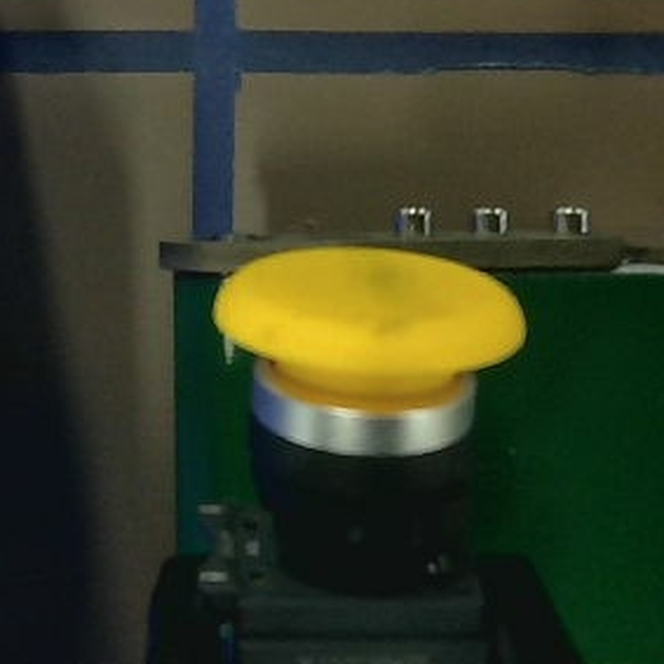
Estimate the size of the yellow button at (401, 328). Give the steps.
Actual size ≈ 4.2 cm
Endpoints: (214, 318), (523, 335)
Size in the image = √((523 − 214)² + (335 − 318)²) = 309 px
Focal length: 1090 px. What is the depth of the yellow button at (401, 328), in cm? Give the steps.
Distance from the camera = focal length × actual size / size in the image = 1090 × 4.2 / 309 = 14.8 cm
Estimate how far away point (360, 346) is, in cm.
13.8
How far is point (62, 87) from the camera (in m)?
0.258
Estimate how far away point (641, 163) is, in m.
0.257
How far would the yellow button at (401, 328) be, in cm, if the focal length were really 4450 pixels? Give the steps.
Distance from the camera = focal length × actual size / size in the image = 4450 × 4.2 / 309 = 60.5 cm
